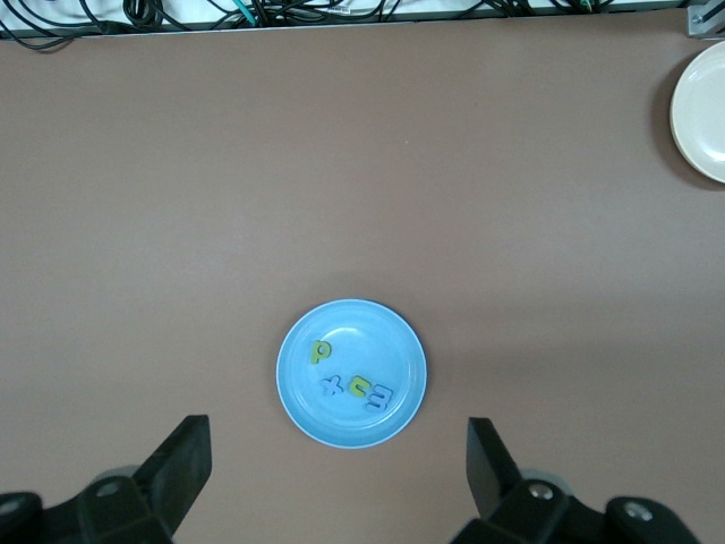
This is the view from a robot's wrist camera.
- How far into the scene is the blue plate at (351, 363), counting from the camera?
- Roughly 60.1 cm.
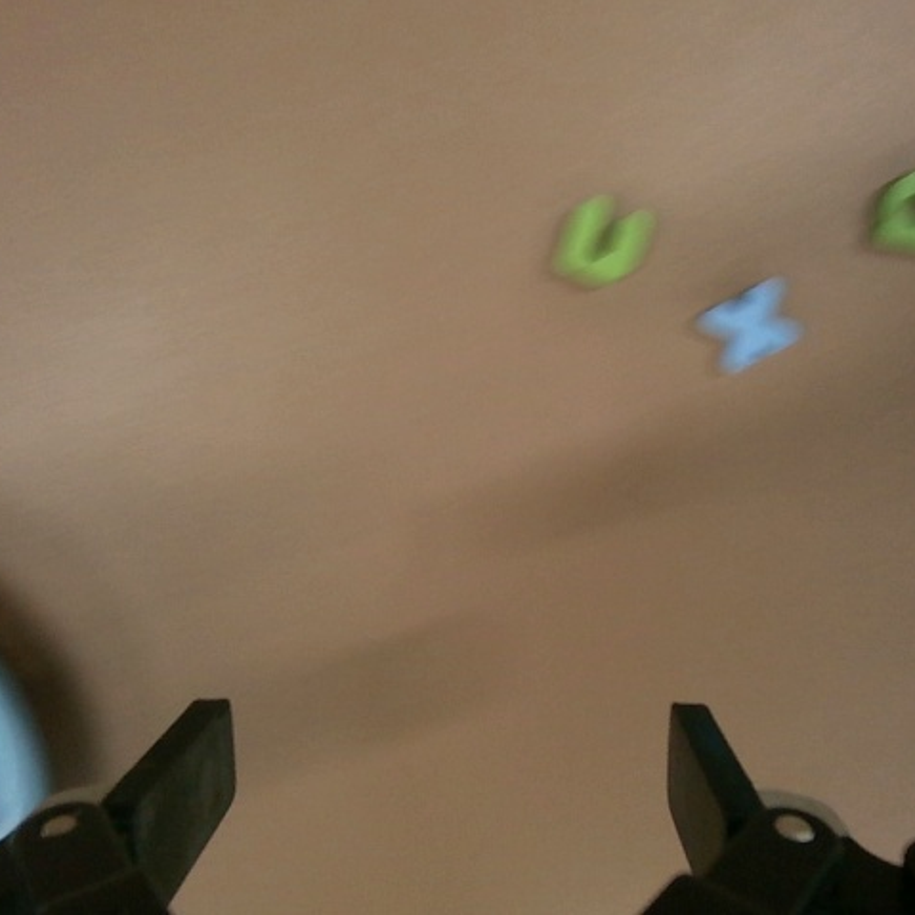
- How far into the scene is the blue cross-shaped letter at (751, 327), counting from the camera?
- Roughly 25.2 cm.
